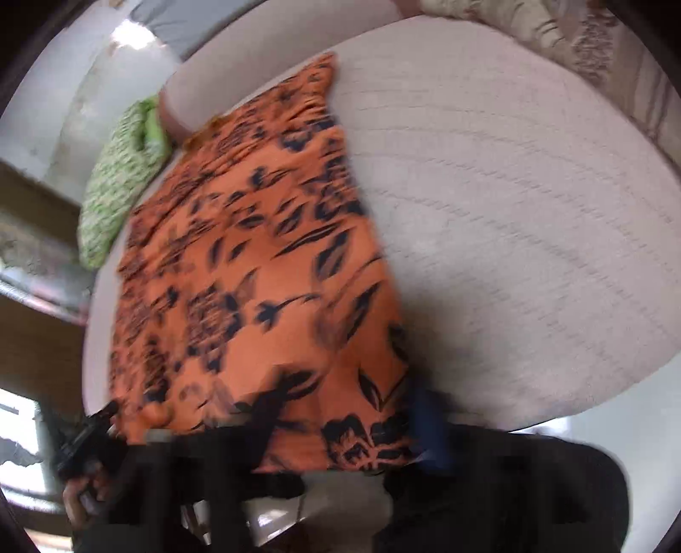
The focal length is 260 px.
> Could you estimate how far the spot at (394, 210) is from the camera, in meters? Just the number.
0.149
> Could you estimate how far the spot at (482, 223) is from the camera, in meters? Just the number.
0.121
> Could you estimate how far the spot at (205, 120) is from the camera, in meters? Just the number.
0.530
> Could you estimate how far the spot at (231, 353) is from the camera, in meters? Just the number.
0.156
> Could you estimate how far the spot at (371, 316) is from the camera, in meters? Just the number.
0.124
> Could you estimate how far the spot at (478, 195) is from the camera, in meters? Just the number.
0.126
